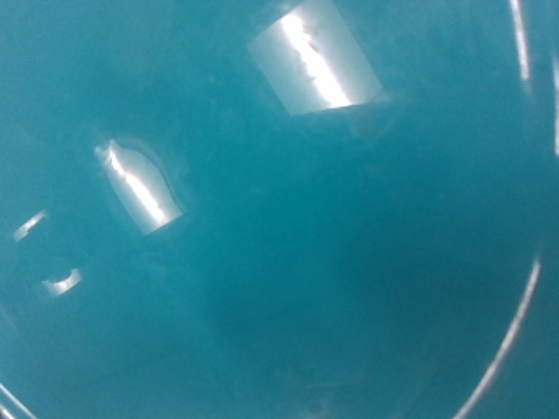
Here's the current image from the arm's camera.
- the plate @ (280, 227) z-depth: 88 mm.
- farthest of the spot at pixel (133, 96) and the spot at pixel (42, 302): The spot at pixel (42, 302).
- farther from lens, the spot at pixel (117, 281) or the spot at pixel (346, 53): The spot at pixel (117, 281).
- 3D dist the spot at pixel (133, 96) to the plate @ (280, 227): 35 mm.
- measured depth of the spot at pixel (306, 67): 80 mm.
- camera depth of the spot at pixel (406, 201): 78 mm.
